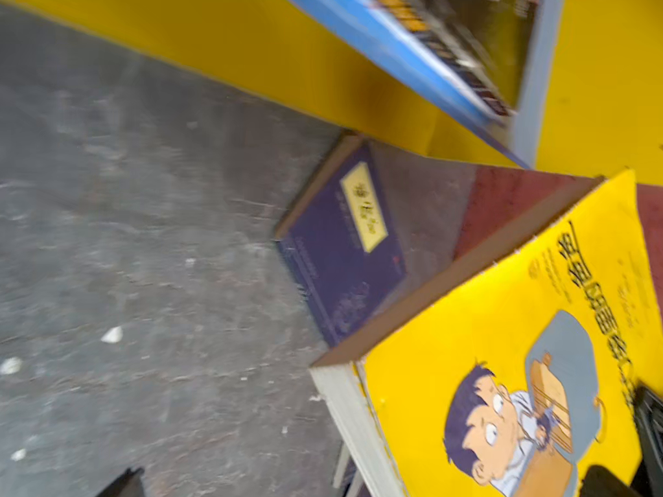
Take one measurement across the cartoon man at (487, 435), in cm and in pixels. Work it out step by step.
Physical size ≈ 4.2 cm
Edges: (462, 471), (519, 391)
Size in the image = √((519 − 462)² + (471 − 391)²) = 98 px
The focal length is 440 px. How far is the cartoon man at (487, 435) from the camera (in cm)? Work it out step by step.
Depth = focal length × physical size / size in the image = 440 × 4.2 / 98 = 18.9 cm
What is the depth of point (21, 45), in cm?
18.2
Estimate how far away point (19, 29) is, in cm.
18.1
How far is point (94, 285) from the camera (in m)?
0.228
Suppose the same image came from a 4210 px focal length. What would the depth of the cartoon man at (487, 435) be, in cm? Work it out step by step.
Depth = focal length × physical size / size in the image = 4210 × 4.2 / 98 = 180.4 cm
